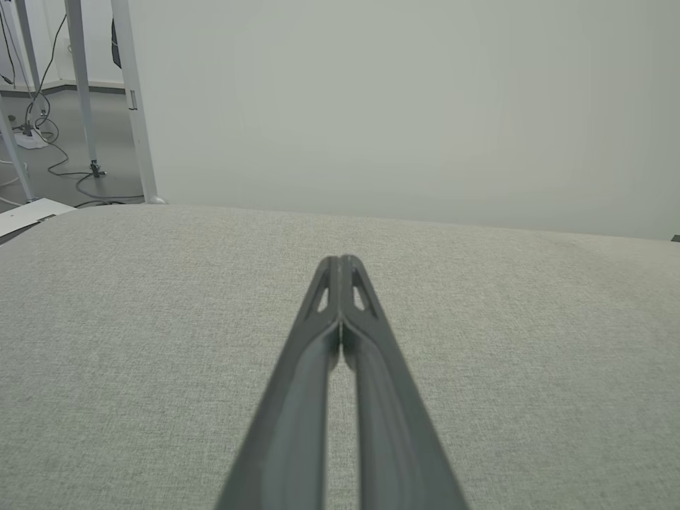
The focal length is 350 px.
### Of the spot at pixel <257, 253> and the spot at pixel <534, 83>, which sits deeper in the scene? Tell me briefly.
the spot at pixel <534, 83>

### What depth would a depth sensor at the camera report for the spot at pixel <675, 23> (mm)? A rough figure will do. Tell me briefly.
Depth: 496 millimeters.

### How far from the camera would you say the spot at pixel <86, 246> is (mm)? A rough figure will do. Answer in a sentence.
I'd estimate 331 millimeters.

